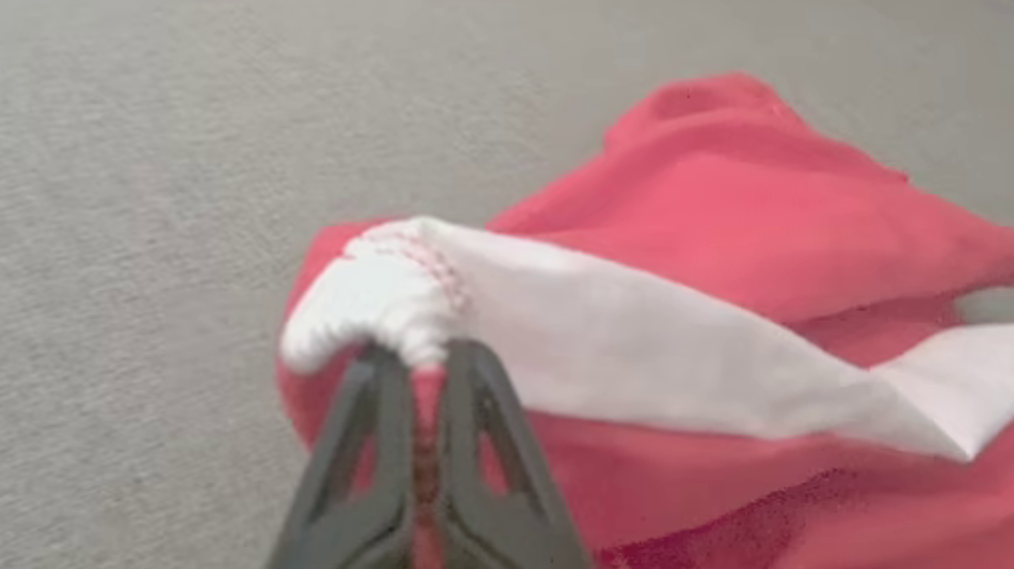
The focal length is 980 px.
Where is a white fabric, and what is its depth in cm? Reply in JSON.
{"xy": [630, 349], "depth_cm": 12.6}
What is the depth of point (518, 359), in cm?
11.6
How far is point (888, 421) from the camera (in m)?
0.18
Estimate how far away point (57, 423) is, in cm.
22.6
